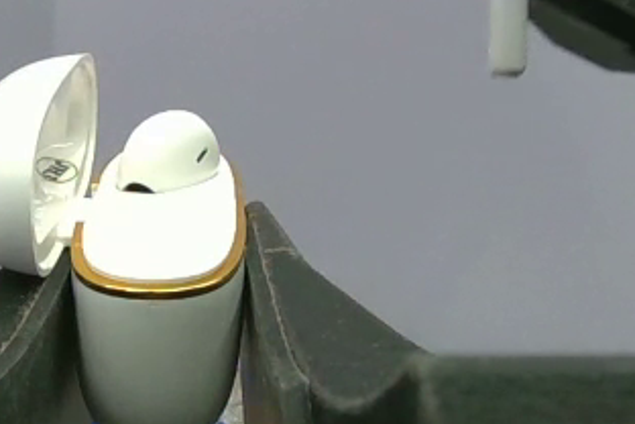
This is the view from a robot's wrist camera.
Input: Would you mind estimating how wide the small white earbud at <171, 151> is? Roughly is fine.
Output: 15 mm.
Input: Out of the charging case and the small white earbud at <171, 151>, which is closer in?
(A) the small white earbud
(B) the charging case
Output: B
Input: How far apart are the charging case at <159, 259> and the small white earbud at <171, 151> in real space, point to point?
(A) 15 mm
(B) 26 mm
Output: B
